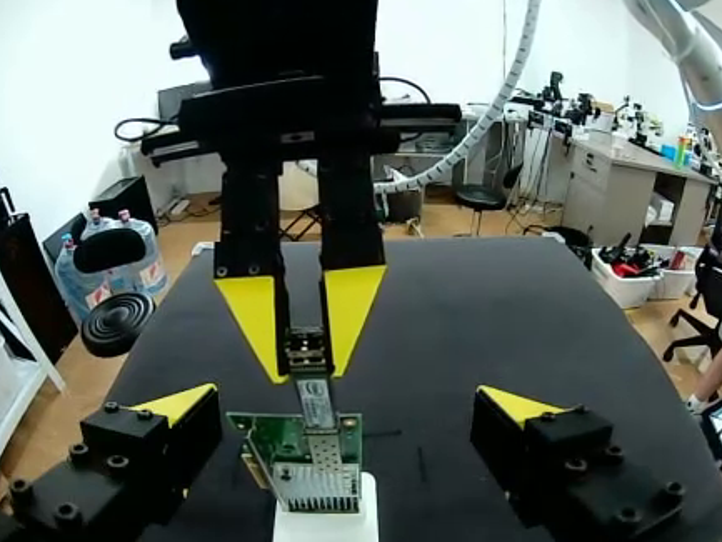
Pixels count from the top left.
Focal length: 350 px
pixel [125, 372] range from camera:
34 cm
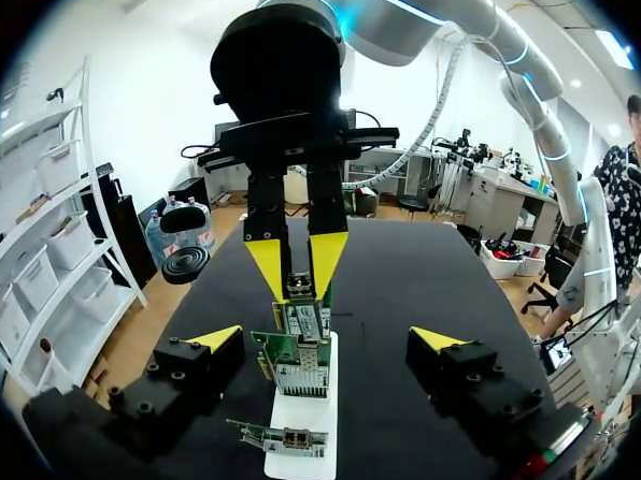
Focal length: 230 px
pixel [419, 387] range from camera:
24 cm
